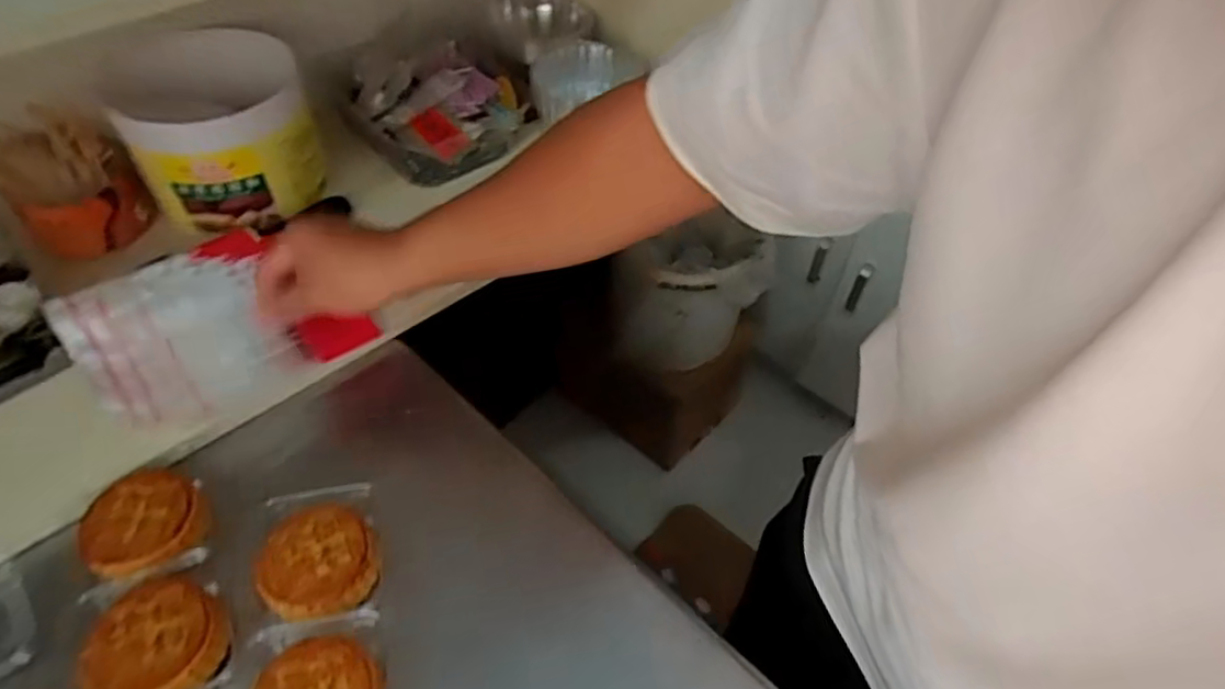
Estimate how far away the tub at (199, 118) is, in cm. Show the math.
Edge pixels: (109, 124), (316, 124)
Actual size: about 17.2 cm
Size in pixels = 316 - 109 = 207 px
Focal length: about 710 px
Distance = focal length * actual size / size in pixels = 710 * 17.2 / 207 = 59.0 cm
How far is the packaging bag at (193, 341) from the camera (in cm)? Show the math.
Edge pixels: (113, 411), (366, 316)
Actual size: about 19.9 cm
Size in pixels = sqrt((366 - 113)^2 + (411 - 316)^2) = 270 px
Distance = focal length * actual size / size in pixels = 710 * 19.9 / 270 = 52.3 cm
